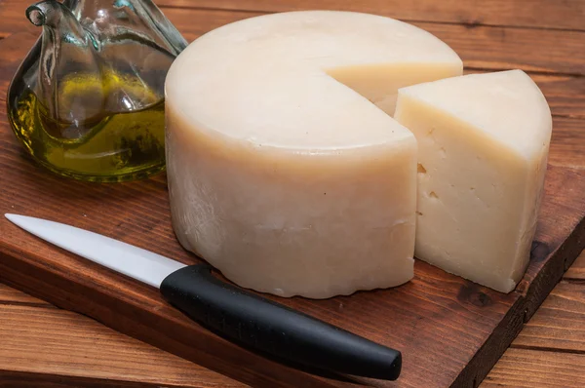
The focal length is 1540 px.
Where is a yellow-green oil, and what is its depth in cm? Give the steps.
Position in the image: (95, 133)
Edges: (11, 121), (163, 140)
Apparent size = √((163 − 11)² + (140 − 121)²) = 153 px
Physical size ≈ 7.8 cm
Distance = focal length × physical size ÷ apparent size = 1540 × 7.8 ÷ 153 = 78.5 cm
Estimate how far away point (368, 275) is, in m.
0.709
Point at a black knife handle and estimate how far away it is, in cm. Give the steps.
Position in the image: (275, 327)
Edges: (162, 284), (398, 373)
Apparent size = √((398 − 162)² + (373 − 284)²) = 252 px
Physical size ≈ 10.9 cm
Distance = focal length × physical size ÷ apparent size = 1540 × 10.9 ÷ 252 = 66.6 cm
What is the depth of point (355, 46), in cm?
74.7
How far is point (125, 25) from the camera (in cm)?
78.6
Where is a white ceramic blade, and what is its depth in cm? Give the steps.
Position in the image: (101, 250)
Edges: (4, 214), (170, 273)
Apparent size = √((170 − 4)² + (273 − 214)²) = 176 px
Physical size ≈ 8.3 cm
Distance = focal length × physical size ÷ apparent size = 1540 × 8.3 ÷ 176 = 72.6 cm
